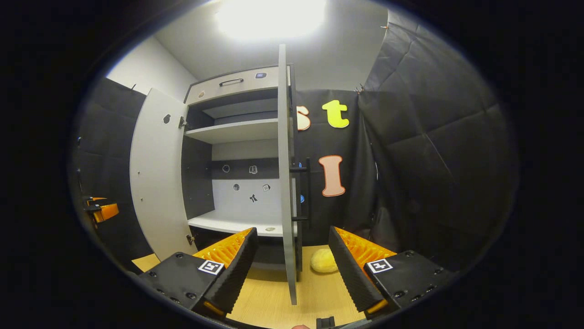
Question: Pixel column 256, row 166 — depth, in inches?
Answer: approximately 30.5 in

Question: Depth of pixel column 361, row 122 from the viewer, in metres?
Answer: approximately 1.039 m

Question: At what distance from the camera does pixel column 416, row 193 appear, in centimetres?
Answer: approximately 50.1 cm

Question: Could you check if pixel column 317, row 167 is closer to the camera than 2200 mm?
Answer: yep

